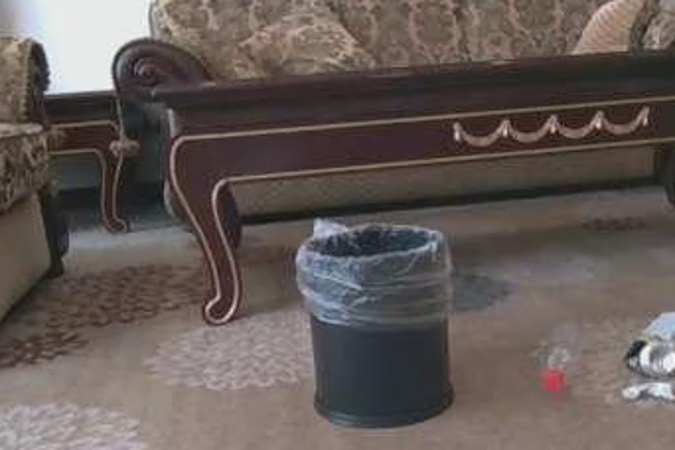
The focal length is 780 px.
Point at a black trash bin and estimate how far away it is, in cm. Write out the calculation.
Pixel: (375, 287)
Opposite edges: (313, 326), (447, 324)
Span in the image = √((447 - 313)² + (326 - 324)²) = 134 px
True span ≈ 20.1 cm
Depth = focal length × true span / span in the image = 780 × 20.1 / 134 = 117.0 cm
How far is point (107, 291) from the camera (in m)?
2.09
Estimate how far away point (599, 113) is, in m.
1.73
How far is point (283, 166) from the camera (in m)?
1.65
